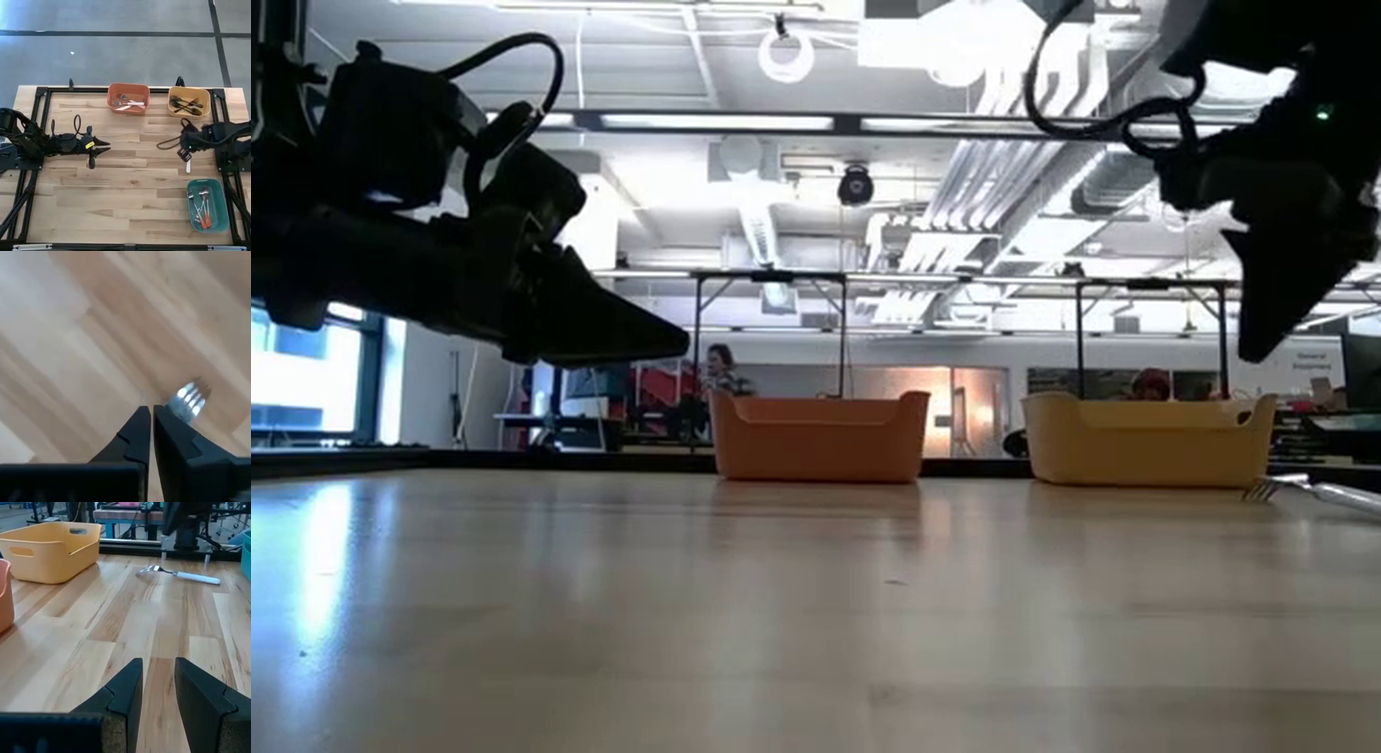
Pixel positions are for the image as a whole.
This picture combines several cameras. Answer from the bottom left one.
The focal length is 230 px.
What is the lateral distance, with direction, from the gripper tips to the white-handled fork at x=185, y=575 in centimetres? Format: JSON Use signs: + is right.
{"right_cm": 7.6}
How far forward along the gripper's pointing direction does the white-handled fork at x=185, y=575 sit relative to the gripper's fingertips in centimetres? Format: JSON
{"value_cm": 36.3}
